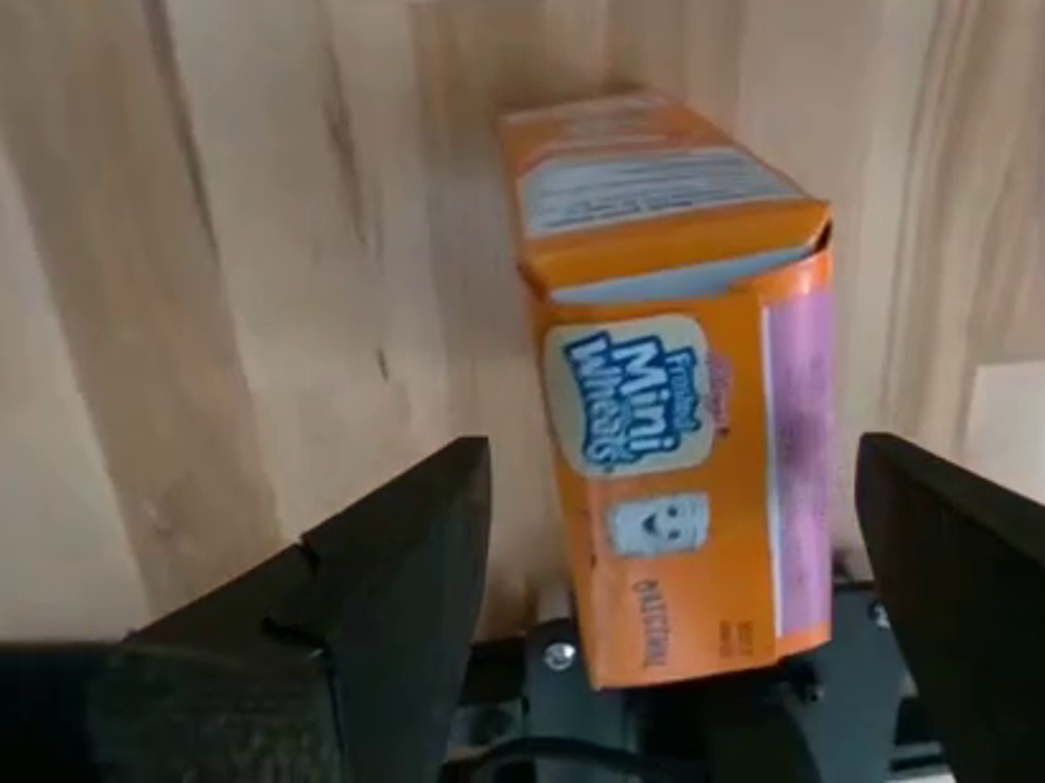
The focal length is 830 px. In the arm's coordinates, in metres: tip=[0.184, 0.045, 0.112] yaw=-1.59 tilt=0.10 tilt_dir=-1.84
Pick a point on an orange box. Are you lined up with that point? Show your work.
Orange box: pixel (672, 235)
Spot straight below the gripper: (684, 461)
Gap right in the picture ≈ -0.003 m
Gap up in the picture ≈ 0.031 m
Picture right, in the arm's axes = (cos(yaw), sin(yaw)) = (cos(-1.59), sin(-1.59)) = (-0.019, -1.000)
Picture up, in the arm's axes = (-sin(yaw), cos(yaw)) = (1.000, -0.019)
Move = gap right * picture right + gap up * picture up = -0.003 * (-0.019, -1.000) + 0.031 * (1.000, -0.019) = (0.031, 0.002) m
New position = tip + move = (0.184, 0.045) + (0.031, 0.002) = (0.215, 0.047) m
Length of the move = sqrt(0.031^2 + 0.002^2) = 0.031 m
Lined up (within 0.02 m)? 0.031 >= 0.02, so no
